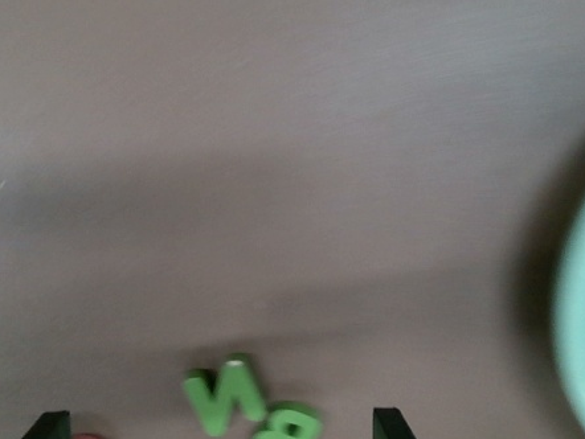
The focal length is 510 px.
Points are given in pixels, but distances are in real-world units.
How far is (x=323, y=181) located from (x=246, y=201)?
34mm

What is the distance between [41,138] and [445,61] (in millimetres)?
175

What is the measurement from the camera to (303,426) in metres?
0.234

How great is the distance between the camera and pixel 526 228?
0.231 metres

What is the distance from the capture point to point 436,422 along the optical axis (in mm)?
244

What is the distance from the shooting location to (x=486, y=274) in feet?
0.767

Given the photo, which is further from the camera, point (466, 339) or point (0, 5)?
point (466, 339)

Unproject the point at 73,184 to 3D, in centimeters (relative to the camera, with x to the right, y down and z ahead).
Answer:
(-9.6, -1.5, 21.9)

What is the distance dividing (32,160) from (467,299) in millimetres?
203

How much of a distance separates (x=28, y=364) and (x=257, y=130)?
152 millimetres

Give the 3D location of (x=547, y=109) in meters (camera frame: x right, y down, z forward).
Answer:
(0.107, -0.046, 0.224)

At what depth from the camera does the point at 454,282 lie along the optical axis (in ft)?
0.767

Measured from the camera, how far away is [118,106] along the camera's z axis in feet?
0.704

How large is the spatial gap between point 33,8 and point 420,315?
21.3 cm

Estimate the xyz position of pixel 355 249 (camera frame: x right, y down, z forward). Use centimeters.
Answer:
(2.8, 1.3, 23.0)

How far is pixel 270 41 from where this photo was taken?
214mm

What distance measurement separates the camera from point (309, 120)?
22.0 cm

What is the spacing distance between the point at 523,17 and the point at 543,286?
0.115 m

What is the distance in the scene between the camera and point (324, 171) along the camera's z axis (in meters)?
0.224
